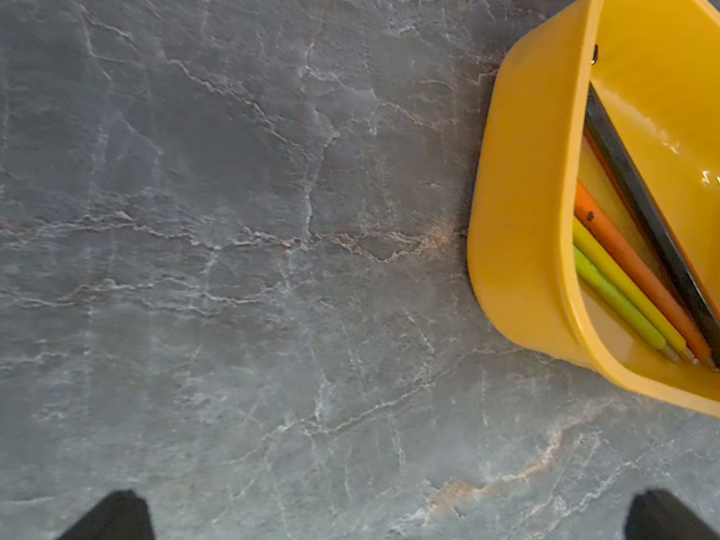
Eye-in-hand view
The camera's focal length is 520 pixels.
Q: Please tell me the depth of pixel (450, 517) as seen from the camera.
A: 22.4 cm, roughly.
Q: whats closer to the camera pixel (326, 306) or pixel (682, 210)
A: Going with pixel (326, 306).
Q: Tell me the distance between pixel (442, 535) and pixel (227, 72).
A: About 18.7 cm.
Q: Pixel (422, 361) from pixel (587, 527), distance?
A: Around 12.8 cm.
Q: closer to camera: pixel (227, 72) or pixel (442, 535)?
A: Pretty sure it's pixel (227, 72).
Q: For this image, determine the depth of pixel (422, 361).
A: 21.8 cm.
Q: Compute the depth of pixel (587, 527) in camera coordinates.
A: Estimated at 26.5 cm.
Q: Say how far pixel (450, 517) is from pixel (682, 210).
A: ~22.5 cm
